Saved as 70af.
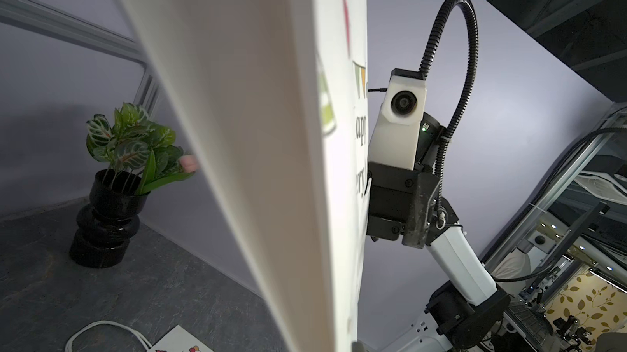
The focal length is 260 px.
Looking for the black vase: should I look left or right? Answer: left
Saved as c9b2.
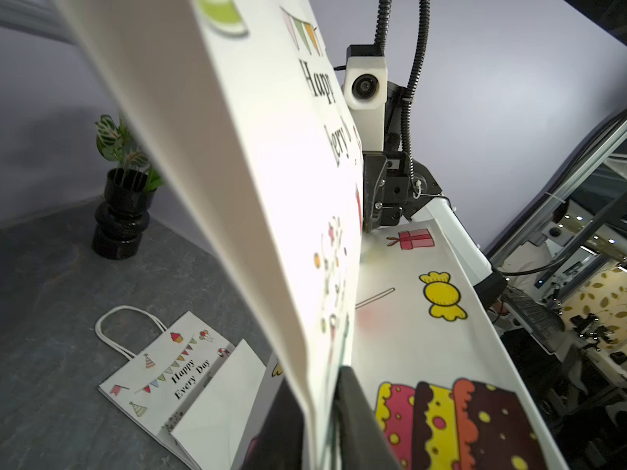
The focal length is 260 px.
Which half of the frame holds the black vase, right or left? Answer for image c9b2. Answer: left
